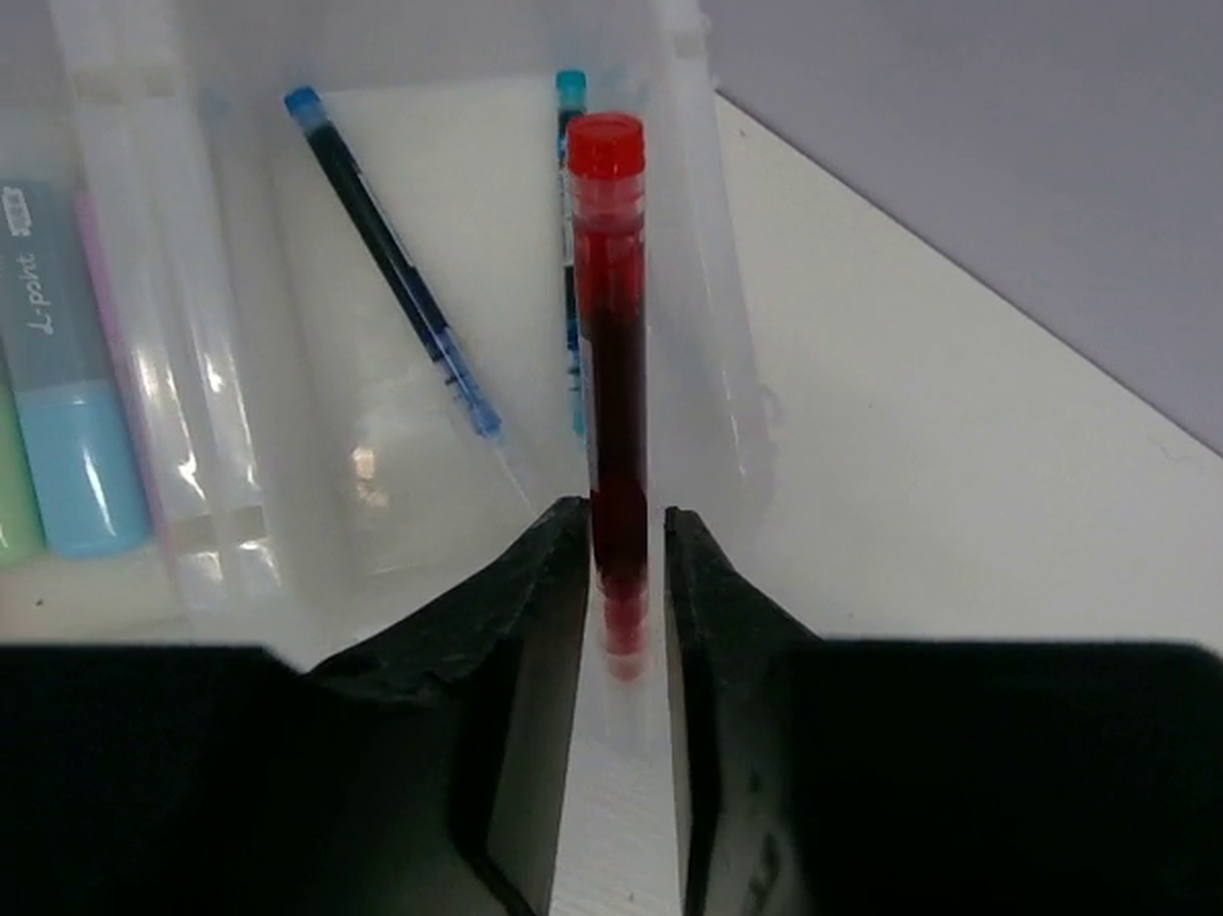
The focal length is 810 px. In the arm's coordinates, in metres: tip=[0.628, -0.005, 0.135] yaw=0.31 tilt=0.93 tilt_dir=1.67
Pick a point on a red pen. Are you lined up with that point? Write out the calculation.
Red pen: at (607, 158)
Spot straight below the gripper: (622, 521)
Offset right in the image ~ -0.015 m
Offset up in the image ~ 0.048 m
Image right, in the arm's axes = (cos(yaw), sin(yaw)) = (cos(0.31), sin(0.31)) = (0.952, 0.305)
Image up, in the arm's axes = (-sin(yaw), cos(yaw)) = (-0.305, 0.952)
Move = offset right * image right + offset up * image up = -0.015 * (0.952, 0.305) + 0.048 * (-0.305, 0.952) = (-0.029, 0.041) m
Goal = tip + move = (0.628, -0.005) + (-0.029, 0.041) = (0.599, 0.036) m
Distance to move = sqrt((-0.029)**2 + 0.041**2) = 0.050 m
Lined up (within 0.02 m)? 0.050 >= 0.02, so no
